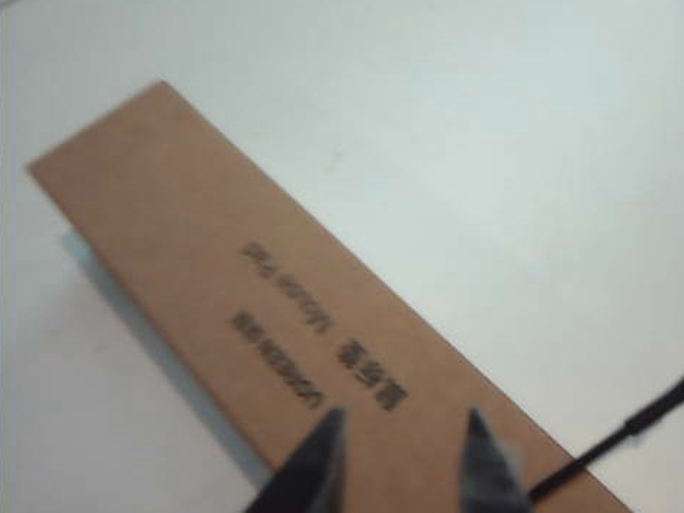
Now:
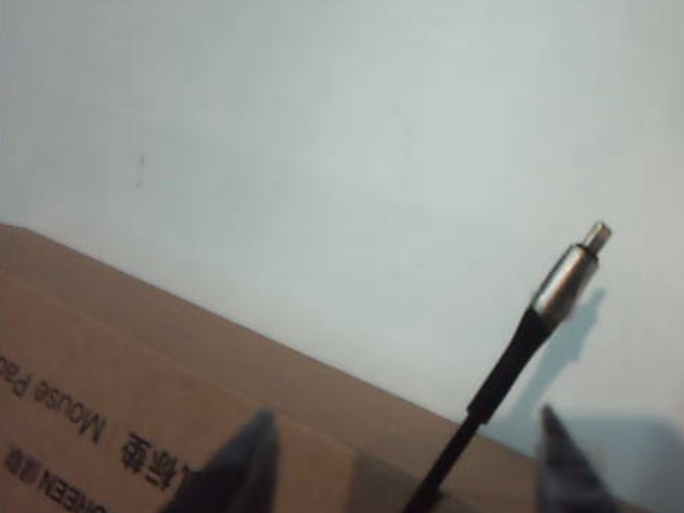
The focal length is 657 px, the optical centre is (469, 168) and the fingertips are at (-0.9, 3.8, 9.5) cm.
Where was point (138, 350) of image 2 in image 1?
[376, 286]
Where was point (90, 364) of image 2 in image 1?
[333, 279]
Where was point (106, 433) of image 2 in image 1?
[331, 331]
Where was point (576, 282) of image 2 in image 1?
out of view
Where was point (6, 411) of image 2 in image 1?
[248, 284]
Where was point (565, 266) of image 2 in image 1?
out of view
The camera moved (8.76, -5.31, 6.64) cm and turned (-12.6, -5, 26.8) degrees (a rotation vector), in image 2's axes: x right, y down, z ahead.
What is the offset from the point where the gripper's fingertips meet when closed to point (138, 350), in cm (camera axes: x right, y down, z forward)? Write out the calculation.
Match in image 1: (376, 286)
Lens distortion: small
With the camera's turn undone = (376, 286) rotated by (12.6, 5, -26.8) degrees = (462, 160)
Parallax in x = 462 − 138 = 324 px
Pixels from centre = 462 − 469 = -7 px
Depth = (focal length × move right − pixels from centre × move ahead) / parallax = (657 × 8.76 − (-7) × 6.64) / 324 = (5755.32 − (-46.48)) / 324 = 5801.8 / 324 = 17.9 cm
Right of the camera = (x − centre x) × depth / focal length = (138 − 469) × 17.9 / 657 = -9.0 cm
Down from the camera = (y − centre y) × depth / focal length = (350 − 168) × 17.9 / 657 = 5.0 cm
Offset = (right, down, depth) − fingertips = (-9.0, 5.0, 17.9) − (-0.9, 3.8, 9.5) = (-8.1, 1.2, 8.4) cm
Between the fingers? no
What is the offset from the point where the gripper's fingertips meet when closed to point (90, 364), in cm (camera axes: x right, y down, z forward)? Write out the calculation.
Match in image 1: (333, 279)
Lens distortion: small
With the camera's turn undone = (333, 279) rotated by (12.6, 5, -26.8) degrees = (422, 173)
Parallax in x = 422 − 90 = 332 px
Pixels from centre = 422 − 469 = -47 px
Depth = (focal length × move right − pixels from centre × move ahead) / parallax = (657 × 8.76 − (-47) × 6.64) / 332 = (5755.32 − (-312.08)) / 332 = 6067.4 / 332 = 18.3 cm
Right of the camera = (x − centre x) × depth / focal length = (90 − 469) × 18.3 / 657 = -10.6 cm
Down from the camera = (y − centre y) × depth / focal length = (364 − 168) × 18.3 / 657 = 5.5 cm
Offset = (right, down, depth) − fingertips = (-10.6, 5.5, 18.3) − (-0.9, 3.8, 9.5) = (-9.7, 1.7, 8.8) cm
Between the fingers? no
